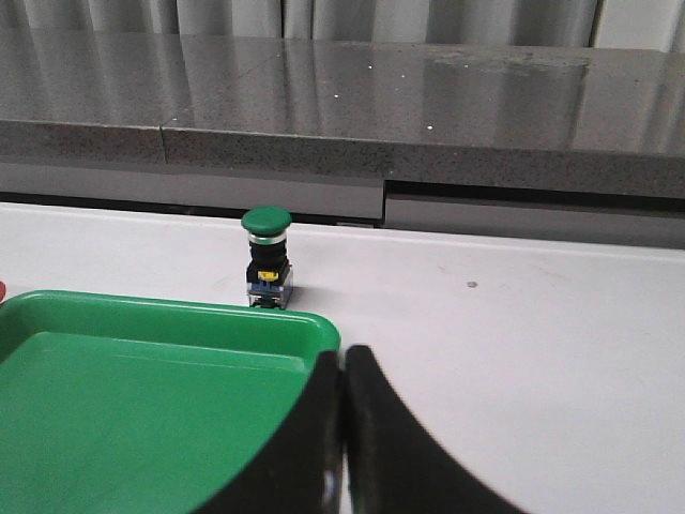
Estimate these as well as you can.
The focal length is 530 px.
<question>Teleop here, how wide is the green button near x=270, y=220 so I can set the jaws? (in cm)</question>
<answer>Around 3.6 centimeters, I'd say.</answer>
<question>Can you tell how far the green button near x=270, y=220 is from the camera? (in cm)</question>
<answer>The green button near x=270, y=220 sits about 39.9 centimeters away.</answer>
